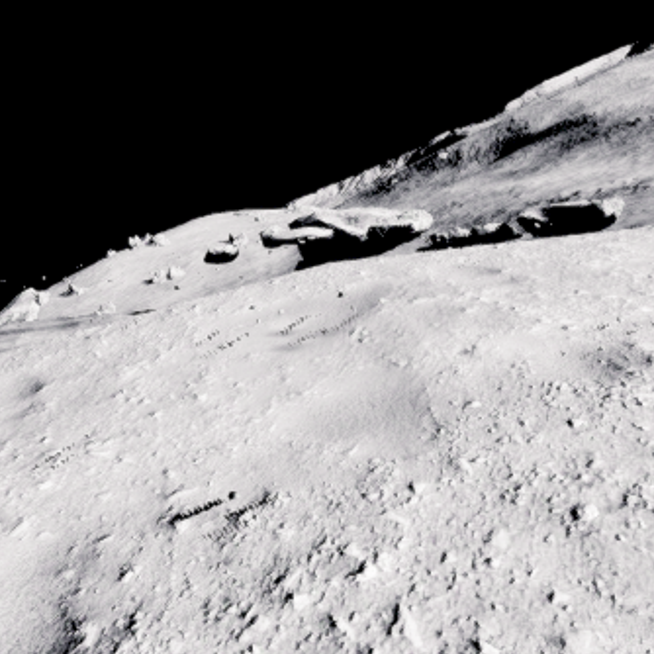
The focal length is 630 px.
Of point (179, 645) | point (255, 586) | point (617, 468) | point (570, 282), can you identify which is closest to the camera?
point (179, 645)

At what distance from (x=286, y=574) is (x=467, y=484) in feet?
3.01

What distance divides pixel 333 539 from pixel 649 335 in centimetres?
251

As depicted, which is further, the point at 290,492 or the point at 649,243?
the point at 649,243

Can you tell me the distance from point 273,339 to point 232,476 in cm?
183

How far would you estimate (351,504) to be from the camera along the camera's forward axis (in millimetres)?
3035

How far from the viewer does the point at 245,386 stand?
4472 millimetres

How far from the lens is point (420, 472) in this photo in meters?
3.14

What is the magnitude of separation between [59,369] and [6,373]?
0.57 m

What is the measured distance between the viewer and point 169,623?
8.42 feet

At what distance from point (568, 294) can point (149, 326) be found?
358 centimetres

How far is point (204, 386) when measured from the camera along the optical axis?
15.0 feet

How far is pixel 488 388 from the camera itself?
3.70 metres

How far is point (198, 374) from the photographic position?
15.6 ft

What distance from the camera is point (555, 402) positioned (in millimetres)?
3428

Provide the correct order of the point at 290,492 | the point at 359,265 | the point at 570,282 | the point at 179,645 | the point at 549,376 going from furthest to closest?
1. the point at 359,265
2. the point at 570,282
3. the point at 549,376
4. the point at 290,492
5. the point at 179,645

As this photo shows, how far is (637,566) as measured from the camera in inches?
94.3

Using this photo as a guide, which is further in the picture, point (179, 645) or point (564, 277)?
point (564, 277)

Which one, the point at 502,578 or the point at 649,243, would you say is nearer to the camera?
the point at 502,578

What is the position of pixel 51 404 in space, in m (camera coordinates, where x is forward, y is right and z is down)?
(4.63, -2.17, 0.62)

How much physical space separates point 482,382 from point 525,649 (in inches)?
69.6

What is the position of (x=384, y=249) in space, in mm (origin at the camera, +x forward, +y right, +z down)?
(9159, 743, -1073)

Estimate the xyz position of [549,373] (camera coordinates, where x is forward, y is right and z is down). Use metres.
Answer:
(3.70, 1.18, 0.26)
